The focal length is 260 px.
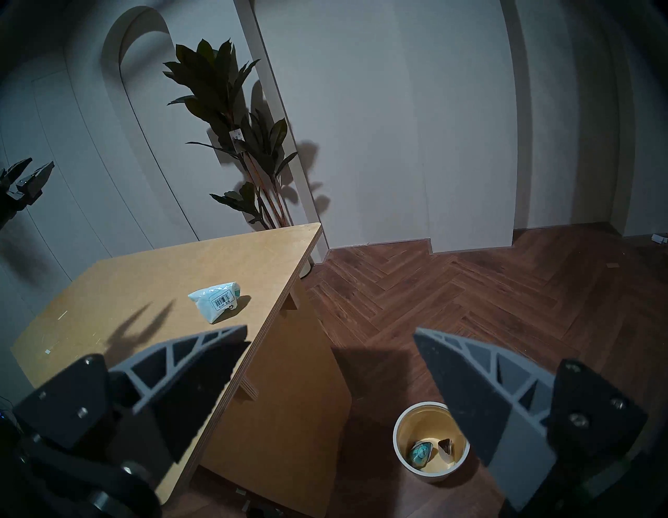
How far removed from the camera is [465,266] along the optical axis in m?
1.443

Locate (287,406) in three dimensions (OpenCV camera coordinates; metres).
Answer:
(-0.098, 0.339, 0.562)

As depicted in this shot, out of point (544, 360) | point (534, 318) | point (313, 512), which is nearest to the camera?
point (313, 512)

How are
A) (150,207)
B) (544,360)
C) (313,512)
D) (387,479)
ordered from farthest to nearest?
(150,207), (544,360), (387,479), (313,512)

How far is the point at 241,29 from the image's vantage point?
115.9cm

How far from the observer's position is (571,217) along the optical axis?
1433 mm

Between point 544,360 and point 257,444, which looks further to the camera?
point 544,360

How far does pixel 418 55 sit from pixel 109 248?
104.04 inches

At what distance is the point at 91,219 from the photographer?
5.872 ft

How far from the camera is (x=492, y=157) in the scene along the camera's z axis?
1.239 meters

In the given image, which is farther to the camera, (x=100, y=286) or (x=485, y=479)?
(x=100, y=286)

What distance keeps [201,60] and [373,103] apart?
942 millimetres

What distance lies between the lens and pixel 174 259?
0.726 meters

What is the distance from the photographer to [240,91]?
1366mm

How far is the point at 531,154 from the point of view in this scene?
52.00 inches

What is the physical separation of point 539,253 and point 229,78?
2057 mm

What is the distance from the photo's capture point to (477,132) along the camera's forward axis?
1195 mm

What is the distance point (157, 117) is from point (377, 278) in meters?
2.074

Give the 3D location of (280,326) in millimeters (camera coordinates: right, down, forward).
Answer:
(-109, 146, 547)

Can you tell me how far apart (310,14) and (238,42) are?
430 millimetres

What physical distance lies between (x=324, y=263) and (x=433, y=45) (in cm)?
146.3

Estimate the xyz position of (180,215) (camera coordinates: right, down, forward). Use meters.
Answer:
(-1.381, -0.406, 2.243)

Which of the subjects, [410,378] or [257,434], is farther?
[410,378]
